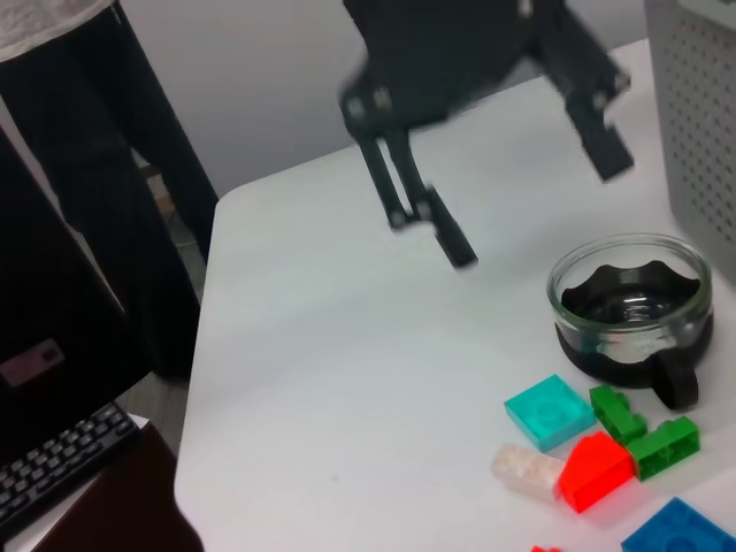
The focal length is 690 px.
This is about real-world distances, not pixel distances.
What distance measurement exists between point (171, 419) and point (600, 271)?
1.387 m

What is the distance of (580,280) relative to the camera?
0.375m

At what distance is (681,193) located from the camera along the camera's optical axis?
0.403 metres

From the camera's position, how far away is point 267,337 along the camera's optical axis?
48.4 cm

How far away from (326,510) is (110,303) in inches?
14.43

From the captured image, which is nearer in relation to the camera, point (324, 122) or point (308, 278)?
point (308, 278)

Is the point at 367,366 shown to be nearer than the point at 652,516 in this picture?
No

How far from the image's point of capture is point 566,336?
1.145ft

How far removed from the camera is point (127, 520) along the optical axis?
75.9 centimetres

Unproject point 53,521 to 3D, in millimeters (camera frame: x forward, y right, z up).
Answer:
(699, -320, -241)

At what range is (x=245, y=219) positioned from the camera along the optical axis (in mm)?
642

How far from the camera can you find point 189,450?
1.370 ft

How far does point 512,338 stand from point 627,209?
5.35 inches

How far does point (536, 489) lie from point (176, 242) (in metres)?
2.081

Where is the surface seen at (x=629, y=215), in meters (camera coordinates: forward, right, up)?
(0.463, 0.168, 0.042)

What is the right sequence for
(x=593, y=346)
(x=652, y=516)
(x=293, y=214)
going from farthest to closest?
(x=293, y=214), (x=593, y=346), (x=652, y=516)

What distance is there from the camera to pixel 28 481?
72.3cm

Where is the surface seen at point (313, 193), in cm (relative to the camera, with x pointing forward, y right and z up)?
(64.0, -5.7, 7.9)

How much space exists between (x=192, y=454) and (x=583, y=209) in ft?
0.993

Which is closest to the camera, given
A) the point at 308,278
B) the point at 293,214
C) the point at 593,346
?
the point at 593,346

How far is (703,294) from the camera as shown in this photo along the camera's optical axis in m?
0.323

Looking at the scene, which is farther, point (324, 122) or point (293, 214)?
point (324, 122)

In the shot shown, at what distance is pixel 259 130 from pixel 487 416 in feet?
1.702
